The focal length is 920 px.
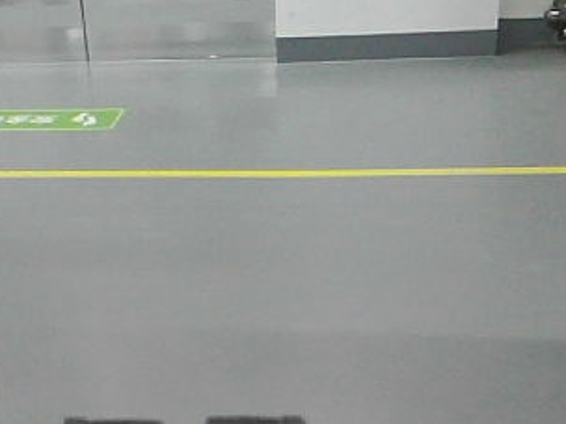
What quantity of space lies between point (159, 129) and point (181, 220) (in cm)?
90.6

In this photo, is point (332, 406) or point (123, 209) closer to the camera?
point (332, 406)

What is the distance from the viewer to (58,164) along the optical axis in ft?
10.127

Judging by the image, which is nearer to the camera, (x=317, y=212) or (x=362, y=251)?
(x=362, y=251)

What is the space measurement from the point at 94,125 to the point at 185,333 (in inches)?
65.54

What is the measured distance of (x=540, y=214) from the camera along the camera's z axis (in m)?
2.610

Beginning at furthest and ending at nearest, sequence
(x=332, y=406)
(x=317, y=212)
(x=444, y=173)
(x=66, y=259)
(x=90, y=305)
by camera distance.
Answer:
(x=444, y=173) > (x=317, y=212) > (x=66, y=259) > (x=90, y=305) > (x=332, y=406)

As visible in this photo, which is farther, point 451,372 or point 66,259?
point 66,259

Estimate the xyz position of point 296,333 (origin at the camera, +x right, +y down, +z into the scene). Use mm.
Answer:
(30, 266, 2015)

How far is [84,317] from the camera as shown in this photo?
2.090 metres

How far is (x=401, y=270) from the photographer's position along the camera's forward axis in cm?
230.7

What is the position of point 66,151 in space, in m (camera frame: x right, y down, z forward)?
(-0.767, -0.216, 3.210)

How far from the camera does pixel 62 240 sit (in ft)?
8.206

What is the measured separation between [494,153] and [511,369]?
1.318 m

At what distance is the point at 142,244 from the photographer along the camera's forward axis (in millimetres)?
2468

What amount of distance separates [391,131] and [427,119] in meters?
0.178

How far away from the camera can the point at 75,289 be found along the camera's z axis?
2.229 m

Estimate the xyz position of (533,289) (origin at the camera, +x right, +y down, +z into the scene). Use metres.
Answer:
(0.570, 0.179, 2.206)

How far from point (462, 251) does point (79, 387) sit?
1.061 metres

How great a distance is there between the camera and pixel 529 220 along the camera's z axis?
257.1 cm

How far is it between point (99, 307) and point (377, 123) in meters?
1.585

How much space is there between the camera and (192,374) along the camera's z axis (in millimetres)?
1866

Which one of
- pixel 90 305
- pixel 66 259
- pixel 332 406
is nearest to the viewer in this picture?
pixel 332 406
